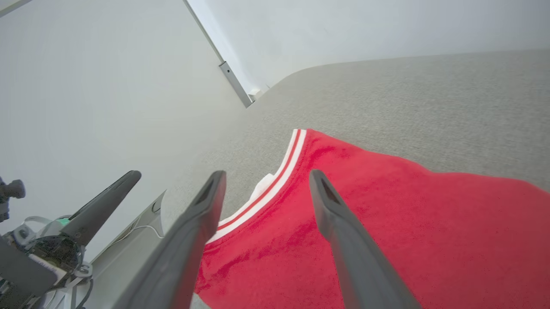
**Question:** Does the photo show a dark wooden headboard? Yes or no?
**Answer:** No.

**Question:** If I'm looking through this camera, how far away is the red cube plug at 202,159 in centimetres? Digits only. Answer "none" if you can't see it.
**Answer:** none

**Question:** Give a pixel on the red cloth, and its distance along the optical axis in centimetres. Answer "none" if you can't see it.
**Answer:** 386,223, 15.3 centimeters

